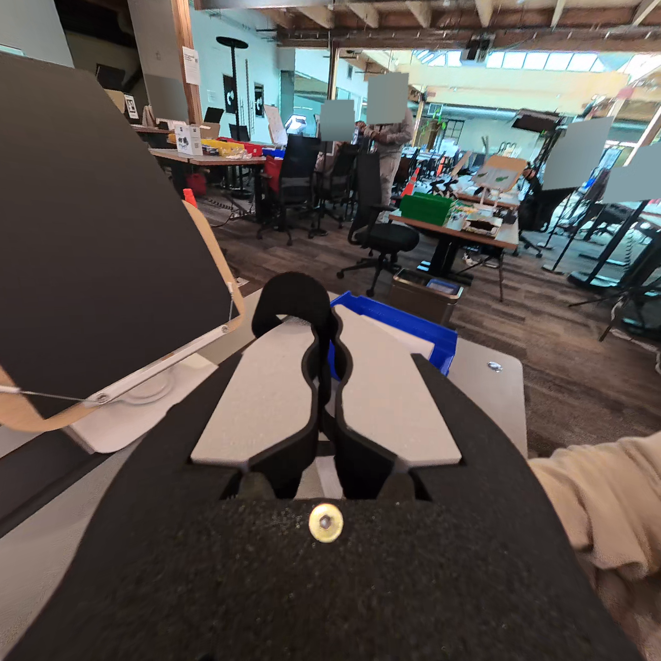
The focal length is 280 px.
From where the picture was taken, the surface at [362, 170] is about 80.6in away.
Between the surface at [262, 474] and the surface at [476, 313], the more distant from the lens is the surface at [476, 313].
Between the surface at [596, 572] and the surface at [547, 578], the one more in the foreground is the surface at [547, 578].
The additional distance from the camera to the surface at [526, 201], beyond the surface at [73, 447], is 120.8in.
